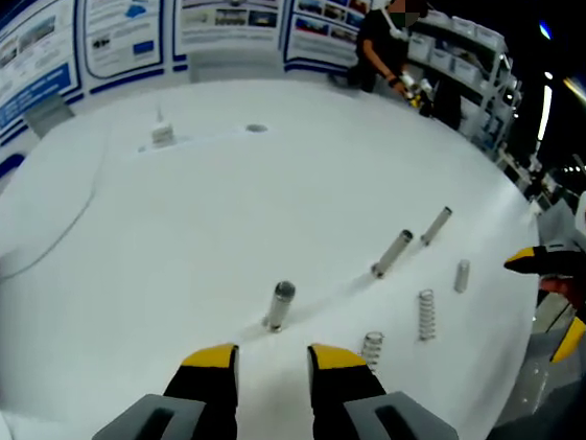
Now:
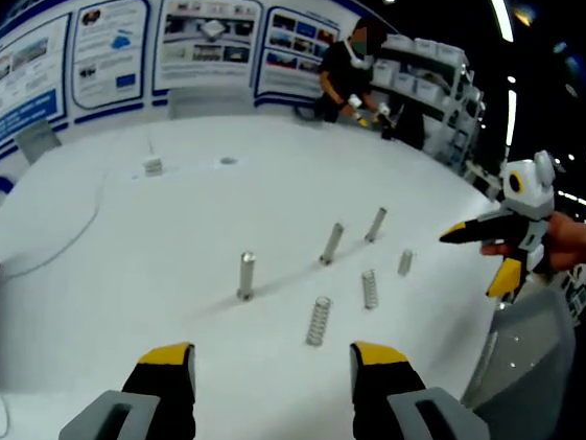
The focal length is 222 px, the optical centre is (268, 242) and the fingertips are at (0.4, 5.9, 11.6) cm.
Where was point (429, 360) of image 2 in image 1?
[472, 402]
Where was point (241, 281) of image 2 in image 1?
[271, 312]
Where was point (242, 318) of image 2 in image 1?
[269, 356]
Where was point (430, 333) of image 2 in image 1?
[478, 369]
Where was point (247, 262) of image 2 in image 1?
[282, 299]
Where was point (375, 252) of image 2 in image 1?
[431, 260]
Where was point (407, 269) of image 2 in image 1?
[464, 285]
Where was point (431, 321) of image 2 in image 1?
[481, 353]
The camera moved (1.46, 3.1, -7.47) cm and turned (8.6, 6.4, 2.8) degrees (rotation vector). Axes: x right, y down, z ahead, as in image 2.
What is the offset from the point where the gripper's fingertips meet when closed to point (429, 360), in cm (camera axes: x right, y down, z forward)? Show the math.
Match in image 1: (472, 402)
Lens distortion: too large to triangulate
Depth: about 17.9 cm
Right of the camera: about 18.6 cm
Down from the camera: about 13.6 cm
From the fingertips = (right, down, depth) - fingertips = (18.6, 13.6, 17.9) - (0.4, 5.9, 11.6) = (18.2, 7.7, 6.3) cm
Would closing now pinch that exact spot? no
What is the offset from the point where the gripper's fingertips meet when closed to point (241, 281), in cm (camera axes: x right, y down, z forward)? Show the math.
Match in image 1: (271, 312)
Lens distortion: small
Corrected for the turn = (271, 312) rotated by (-8.6, -6.4, -2.8) degrees = (250, 352)
Shift in y = 352 - 281 = 71 px
Pixels from centre = 352 - 242 = 110 px
Depth = (focal length * move down - pixels from centre * move ahead) / shift = (222 * 3.1 - 110 * (-7.47)) / 71 = (688.2 - (-821.7)) / 71 = 1509.9 / 71 = 21.3 cm
Right of the camera = (x - centre x) * depth / focal length = (241 - 268) * 21.3 / 222 = -2.6 cm
Down from the camera = (y - centre y) * depth / focal length = (281 - 242) * 21.3 / 222 = 3.7 cm
From the fingertips = (right, down, depth) - fingertips = (-2.6, 3.7, 21.3) - (0.4, 5.9, 11.6) = (-3.0, -2.2, 9.7) cm
Would closing now pinch that exact spot? no
